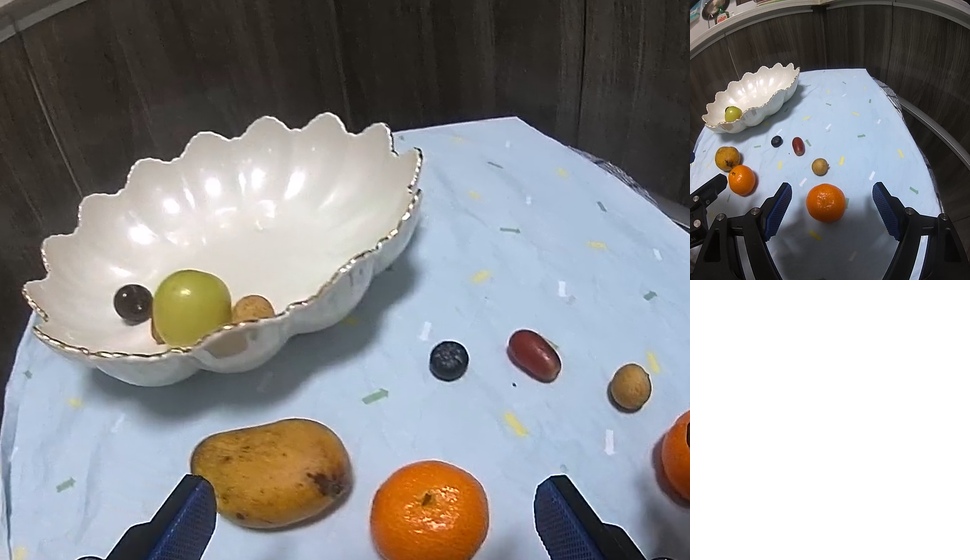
camera-to-white scalloped bowl seen at (252,196) distance: 38cm.
camera-nearest of the green fruit seen at (190,304) and the mango seen at (273,470): The mango.
depth reading for the dark grape seen at (132,302): 28cm.
spatial distance the dark grape seen at (132,302) to the mango seen at (273,470): 18cm.
3D dist the green fruit seen at (190,304) to the white scalloped bowl seen at (252,196): 17cm.
relative depth the point at (533,254) wrt the point at (99,481): 9cm.
